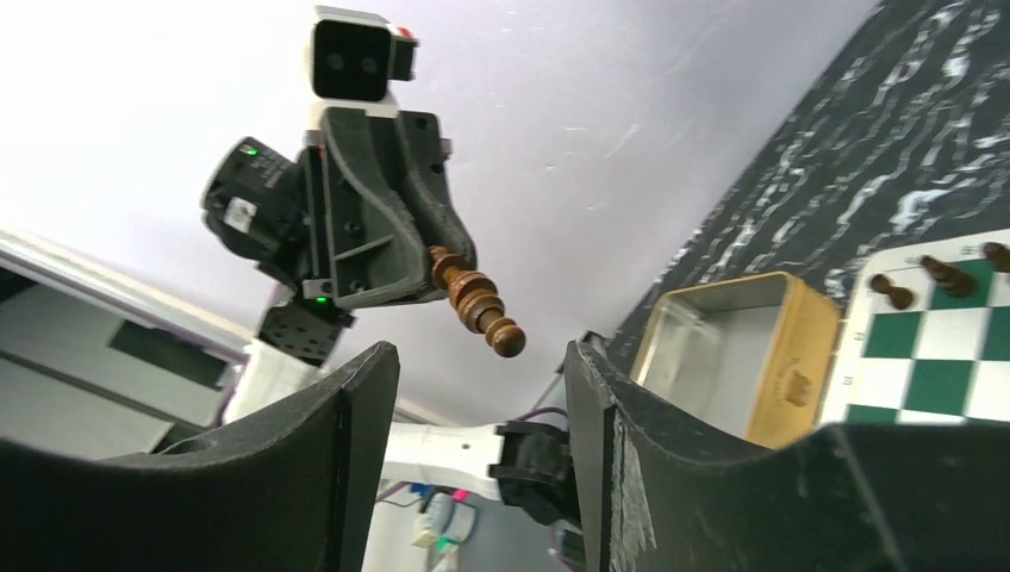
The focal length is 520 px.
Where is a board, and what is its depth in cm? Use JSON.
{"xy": [920, 372], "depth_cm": 34.3}
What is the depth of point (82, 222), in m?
0.73
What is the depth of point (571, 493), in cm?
50.7
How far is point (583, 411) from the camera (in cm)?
10.8
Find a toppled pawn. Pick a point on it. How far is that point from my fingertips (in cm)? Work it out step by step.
Where the fingertips would meet: pixel (478, 352), depth: about 14.9 cm
Toppled pawn: pixel (899, 294), depth: about 37.0 cm
Ahead = object depth - fingertip depth = 37.0 - 14.9 = 22.1 cm
Right of the fingertips: about 29.3 cm
Down from the fingertips: about -1.5 cm
Distance = sqrt(ahead^2 + right^2 + down^2) = sqrt(22.1^2 + 29.3^2 + (-1.5)^2) = 36.7 cm
